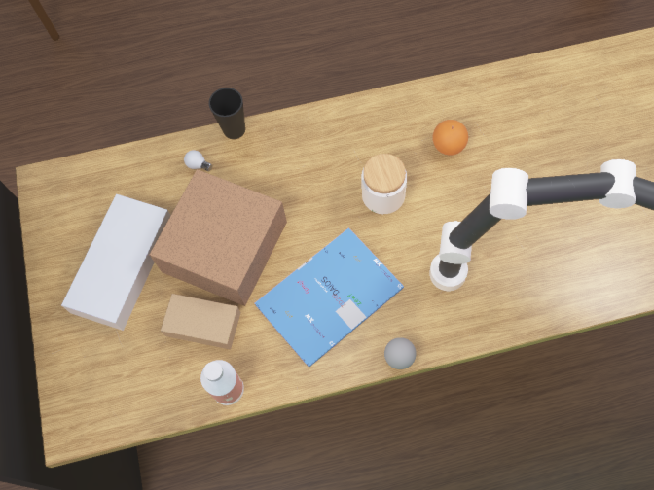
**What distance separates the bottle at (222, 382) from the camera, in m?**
1.31

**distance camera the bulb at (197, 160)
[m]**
1.57

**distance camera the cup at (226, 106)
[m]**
1.59

